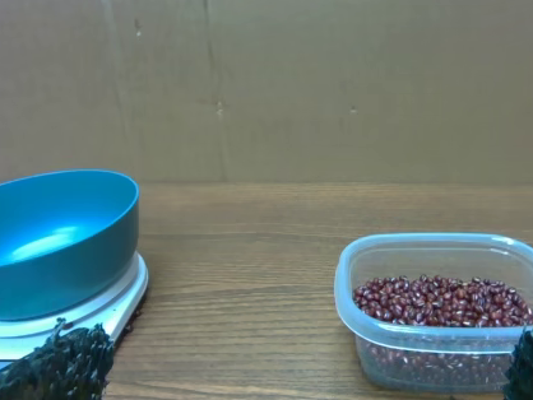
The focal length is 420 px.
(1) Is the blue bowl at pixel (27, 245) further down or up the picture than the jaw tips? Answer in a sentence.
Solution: The blue bowl at pixel (27, 245) is further up in the picture.
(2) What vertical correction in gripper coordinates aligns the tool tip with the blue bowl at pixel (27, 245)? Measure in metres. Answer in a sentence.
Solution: Move 0.134 m down.
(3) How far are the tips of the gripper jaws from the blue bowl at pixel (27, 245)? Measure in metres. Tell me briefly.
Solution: approx 0.409 m
